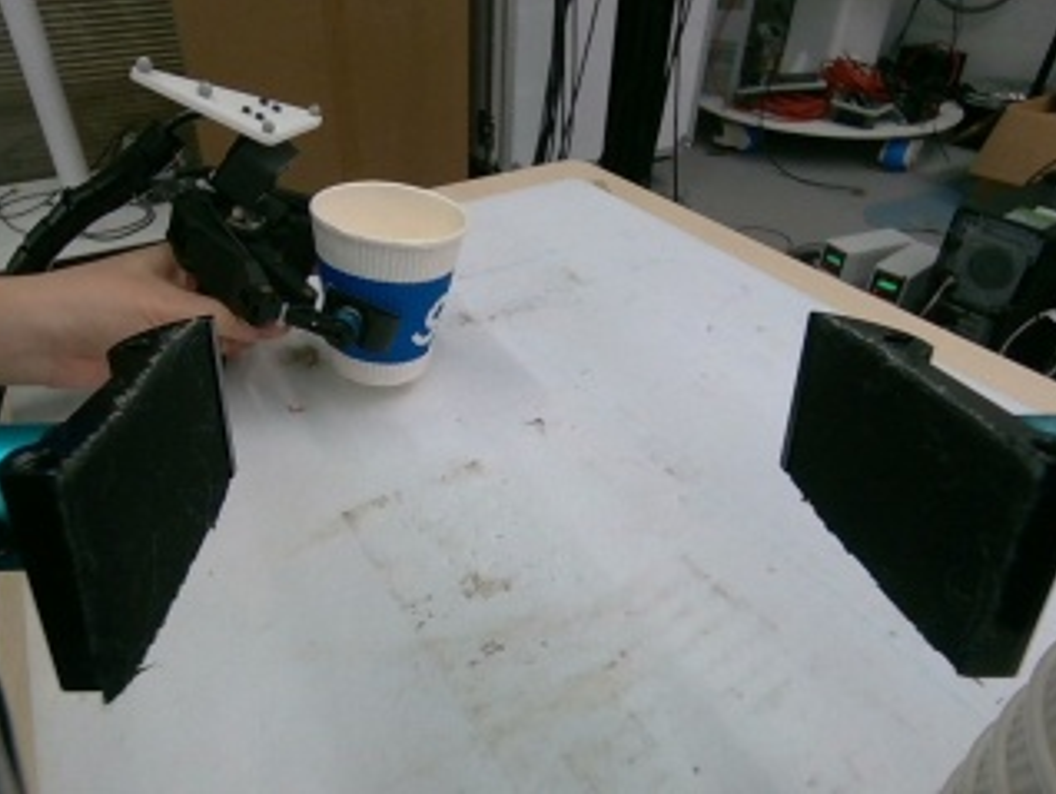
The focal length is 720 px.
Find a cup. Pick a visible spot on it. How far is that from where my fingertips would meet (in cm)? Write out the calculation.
Where the fingertips would meet: pixel (508, 436), depth ≈ 11.2 cm
Cup: pixel (396, 220), depth ≈ 39.6 cm
Forward = object depth − fingertip depth = 39.6 − 11.2 = 28.4 cm
Right of the fingertips ≈ -3.9 cm
Down from the fingertips ≈ -10.1 cm
Distance = √(forward² + right² + down²) = √(28.4² + (-3.9)² + (-10.1)²) = 30.4 cm
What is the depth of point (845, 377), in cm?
9.0
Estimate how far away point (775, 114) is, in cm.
287.8
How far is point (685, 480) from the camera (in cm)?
36.1
